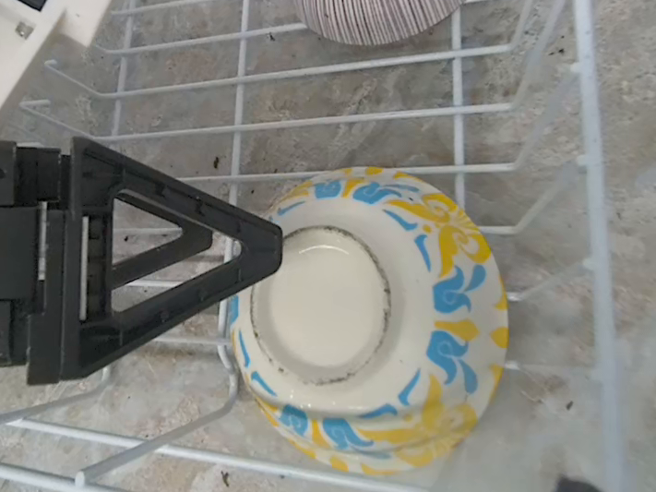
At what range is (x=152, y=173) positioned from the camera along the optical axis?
187 mm

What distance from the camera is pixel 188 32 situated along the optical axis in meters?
0.367

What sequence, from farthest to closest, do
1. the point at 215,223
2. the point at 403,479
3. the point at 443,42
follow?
the point at 443,42 → the point at 403,479 → the point at 215,223

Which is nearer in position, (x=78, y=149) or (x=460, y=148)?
(x=78, y=149)

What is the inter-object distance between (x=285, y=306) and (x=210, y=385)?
0.370 ft

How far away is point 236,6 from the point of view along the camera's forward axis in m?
0.357

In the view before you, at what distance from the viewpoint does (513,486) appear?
10.92 inches

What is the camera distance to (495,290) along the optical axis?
0.804 ft

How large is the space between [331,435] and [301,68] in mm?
185

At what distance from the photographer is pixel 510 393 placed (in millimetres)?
282

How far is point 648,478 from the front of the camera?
0.864 ft

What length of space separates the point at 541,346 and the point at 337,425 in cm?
10.0

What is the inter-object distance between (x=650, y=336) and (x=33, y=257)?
0.233 metres

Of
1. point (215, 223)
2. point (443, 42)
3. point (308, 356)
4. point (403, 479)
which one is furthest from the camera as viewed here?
point (443, 42)

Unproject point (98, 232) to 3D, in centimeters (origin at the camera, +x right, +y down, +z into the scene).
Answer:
(-7.0, -0.4, 18.2)

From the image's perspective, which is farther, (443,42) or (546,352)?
(443,42)

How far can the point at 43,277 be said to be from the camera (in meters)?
0.185

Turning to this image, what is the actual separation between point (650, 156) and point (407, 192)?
0.358 feet

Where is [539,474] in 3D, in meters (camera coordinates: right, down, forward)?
(0.082, 0.084, 0.275)

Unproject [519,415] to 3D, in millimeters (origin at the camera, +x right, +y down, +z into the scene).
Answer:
(77, 64, 280)

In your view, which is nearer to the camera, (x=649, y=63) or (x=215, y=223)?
(x=215, y=223)

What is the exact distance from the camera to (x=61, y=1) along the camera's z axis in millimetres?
208
